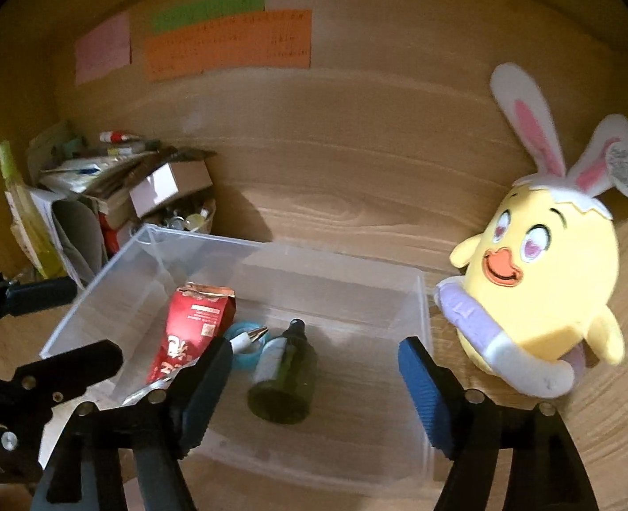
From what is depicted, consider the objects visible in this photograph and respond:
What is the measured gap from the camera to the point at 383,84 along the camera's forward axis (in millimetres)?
211

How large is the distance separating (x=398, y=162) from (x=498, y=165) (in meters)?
0.108

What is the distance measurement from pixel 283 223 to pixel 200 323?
16.3cm

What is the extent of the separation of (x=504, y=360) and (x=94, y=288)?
308 mm

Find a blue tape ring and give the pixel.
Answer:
(241,358)

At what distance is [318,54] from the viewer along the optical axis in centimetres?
20.6

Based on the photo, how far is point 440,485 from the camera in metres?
0.131

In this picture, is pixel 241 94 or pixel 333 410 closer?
pixel 333 410

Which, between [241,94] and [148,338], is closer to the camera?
[148,338]

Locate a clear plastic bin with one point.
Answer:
[420, 314]

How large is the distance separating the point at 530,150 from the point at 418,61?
0.430ft

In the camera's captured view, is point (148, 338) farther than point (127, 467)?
Yes

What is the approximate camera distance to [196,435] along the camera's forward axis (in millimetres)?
64

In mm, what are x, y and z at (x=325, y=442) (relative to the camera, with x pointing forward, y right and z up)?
(164, 8, -134)

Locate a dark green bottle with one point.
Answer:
[285,376]

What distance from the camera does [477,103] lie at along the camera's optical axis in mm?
193

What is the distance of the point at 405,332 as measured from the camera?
204 mm

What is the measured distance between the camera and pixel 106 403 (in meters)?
0.159

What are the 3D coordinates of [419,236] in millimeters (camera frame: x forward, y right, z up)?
(296, 120, 23)

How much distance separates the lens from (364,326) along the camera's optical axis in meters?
0.250

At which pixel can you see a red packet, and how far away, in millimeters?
[190,332], 206 millimeters
